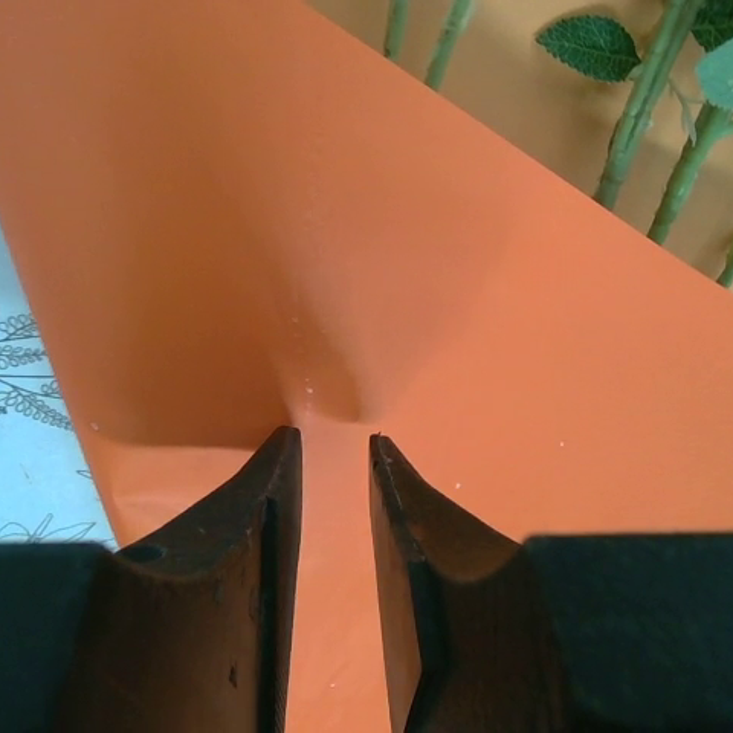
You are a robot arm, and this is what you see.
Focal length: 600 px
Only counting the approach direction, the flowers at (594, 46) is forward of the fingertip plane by 9.1 centimeters.
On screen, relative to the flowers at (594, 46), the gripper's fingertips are lower.
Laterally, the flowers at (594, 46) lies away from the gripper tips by 7.1 centimeters right.
